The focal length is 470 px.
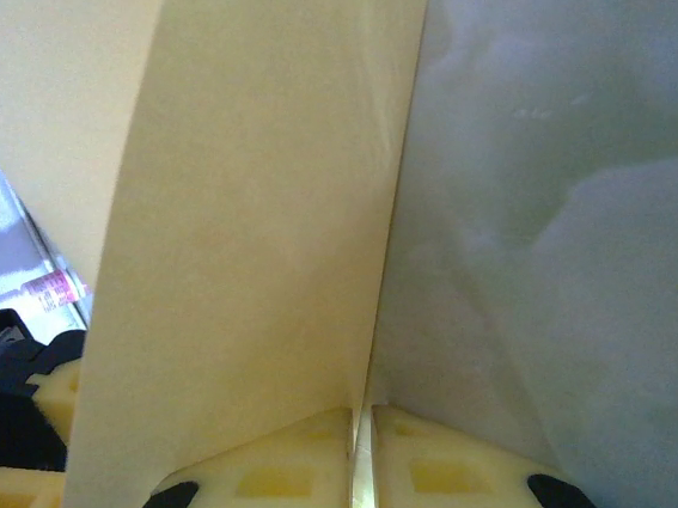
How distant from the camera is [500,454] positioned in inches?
2.74

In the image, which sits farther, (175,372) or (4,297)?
(4,297)

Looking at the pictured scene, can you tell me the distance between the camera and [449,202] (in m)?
0.059

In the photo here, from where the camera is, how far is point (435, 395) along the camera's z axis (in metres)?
0.077

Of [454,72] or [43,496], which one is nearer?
[454,72]

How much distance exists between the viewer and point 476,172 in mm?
54

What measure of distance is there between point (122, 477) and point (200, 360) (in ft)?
0.063

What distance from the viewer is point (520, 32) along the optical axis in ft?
0.143

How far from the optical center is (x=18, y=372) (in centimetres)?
12.1

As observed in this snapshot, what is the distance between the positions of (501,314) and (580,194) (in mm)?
20

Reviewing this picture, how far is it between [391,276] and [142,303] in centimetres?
3.6

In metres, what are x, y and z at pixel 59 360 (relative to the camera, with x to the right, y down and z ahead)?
(-0.075, 0.029, 0.127)

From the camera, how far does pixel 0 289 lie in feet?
1.325

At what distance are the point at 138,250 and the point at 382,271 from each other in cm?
3.6

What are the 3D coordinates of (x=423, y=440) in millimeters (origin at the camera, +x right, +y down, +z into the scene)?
(14, 30, 75)

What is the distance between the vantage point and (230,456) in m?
0.072

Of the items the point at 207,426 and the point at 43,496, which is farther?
the point at 43,496

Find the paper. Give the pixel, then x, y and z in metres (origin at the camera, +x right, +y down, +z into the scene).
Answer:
[268,259], at (-0.010, 0.001, 0.065)
